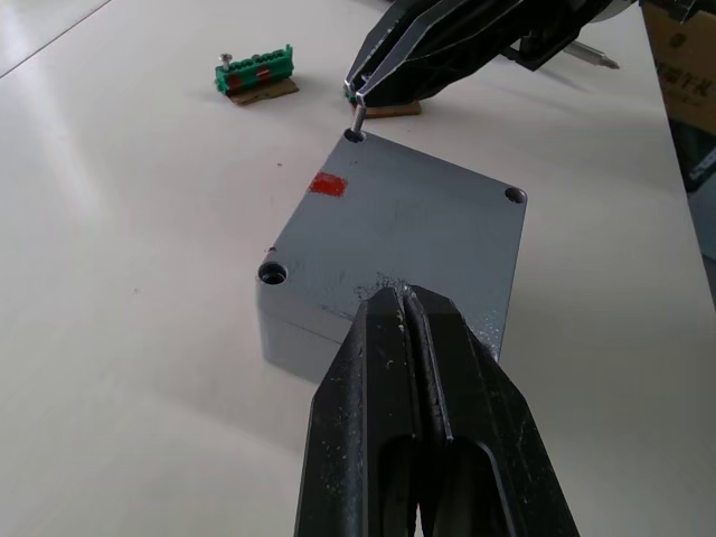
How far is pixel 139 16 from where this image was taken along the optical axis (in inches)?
11.22

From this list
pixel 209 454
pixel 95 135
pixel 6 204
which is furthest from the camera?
pixel 95 135

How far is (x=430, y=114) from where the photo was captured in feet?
0.903

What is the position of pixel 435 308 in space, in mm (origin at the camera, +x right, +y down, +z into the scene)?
(14, 7, 81)

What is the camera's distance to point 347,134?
6.36 inches

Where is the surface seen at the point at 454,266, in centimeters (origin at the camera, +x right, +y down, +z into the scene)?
(3.0, 0.0, 13.8)

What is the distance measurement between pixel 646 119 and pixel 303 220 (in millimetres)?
300

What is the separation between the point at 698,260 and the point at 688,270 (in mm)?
13

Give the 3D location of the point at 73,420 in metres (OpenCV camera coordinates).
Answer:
(-0.097, 0.052, 0.147)

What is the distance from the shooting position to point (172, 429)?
0.493ft

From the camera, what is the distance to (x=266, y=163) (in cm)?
22.9

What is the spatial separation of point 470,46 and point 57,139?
201 mm

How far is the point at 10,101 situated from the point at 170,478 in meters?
0.214

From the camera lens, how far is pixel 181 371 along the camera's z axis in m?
0.162

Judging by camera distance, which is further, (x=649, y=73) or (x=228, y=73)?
(x=649, y=73)

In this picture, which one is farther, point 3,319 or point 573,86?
point 573,86

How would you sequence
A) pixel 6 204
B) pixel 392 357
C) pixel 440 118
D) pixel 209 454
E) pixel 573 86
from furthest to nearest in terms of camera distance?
pixel 573 86 > pixel 440 118 > pixel 6 204 > pixel 209 454 > pixel 392 357

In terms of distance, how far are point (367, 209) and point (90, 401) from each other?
0.382 ft

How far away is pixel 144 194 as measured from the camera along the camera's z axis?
0.205 metres

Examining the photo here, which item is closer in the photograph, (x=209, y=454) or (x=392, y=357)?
(x=392, y=357)

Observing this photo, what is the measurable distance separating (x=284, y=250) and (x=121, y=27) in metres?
0.243

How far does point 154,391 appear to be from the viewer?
0.156 meters

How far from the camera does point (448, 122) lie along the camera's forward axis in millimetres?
274
